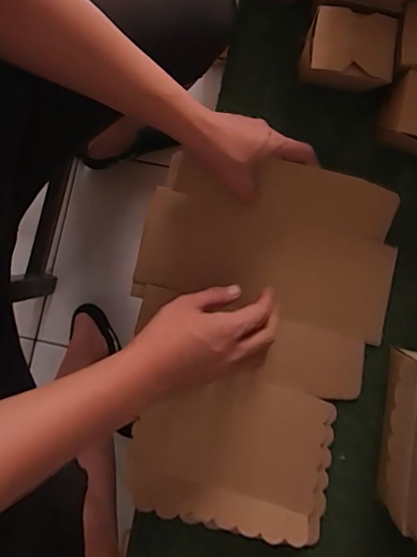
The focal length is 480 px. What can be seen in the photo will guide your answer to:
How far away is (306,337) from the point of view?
0.652 m

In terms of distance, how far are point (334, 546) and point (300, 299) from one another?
272mm

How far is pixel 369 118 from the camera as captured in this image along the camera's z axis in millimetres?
618

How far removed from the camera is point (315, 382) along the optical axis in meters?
0.654

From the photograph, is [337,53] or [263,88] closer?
[337,53]

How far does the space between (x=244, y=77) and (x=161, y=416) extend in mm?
443

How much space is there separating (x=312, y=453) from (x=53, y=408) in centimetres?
34.6

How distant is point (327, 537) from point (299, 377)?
17.9 centimetres

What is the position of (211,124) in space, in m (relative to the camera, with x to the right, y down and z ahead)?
(0.003, -0.157, 0.459)

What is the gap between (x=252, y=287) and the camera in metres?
0.641

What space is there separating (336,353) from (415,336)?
0.098 m

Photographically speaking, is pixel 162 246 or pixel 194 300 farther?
pixel 162 246

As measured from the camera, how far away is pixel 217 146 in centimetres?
47.5

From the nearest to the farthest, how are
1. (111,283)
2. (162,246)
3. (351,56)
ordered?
(351,56)
(162,246)
(111,283)

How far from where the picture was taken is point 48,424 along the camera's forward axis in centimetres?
42.9

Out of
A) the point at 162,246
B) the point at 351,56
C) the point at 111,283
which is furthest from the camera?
the point at 111,283

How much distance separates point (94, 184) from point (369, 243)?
0.630m

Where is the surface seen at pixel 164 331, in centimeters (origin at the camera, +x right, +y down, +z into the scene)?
(-4.4, 4.0, 49.5)

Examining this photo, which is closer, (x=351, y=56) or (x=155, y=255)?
(x=351, y=56)

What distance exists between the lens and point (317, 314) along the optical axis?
2.139 ft

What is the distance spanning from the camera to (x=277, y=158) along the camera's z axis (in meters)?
0.556

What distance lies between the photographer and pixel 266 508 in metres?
0.655

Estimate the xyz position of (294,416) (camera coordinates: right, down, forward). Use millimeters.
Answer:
(97, 143, 654)
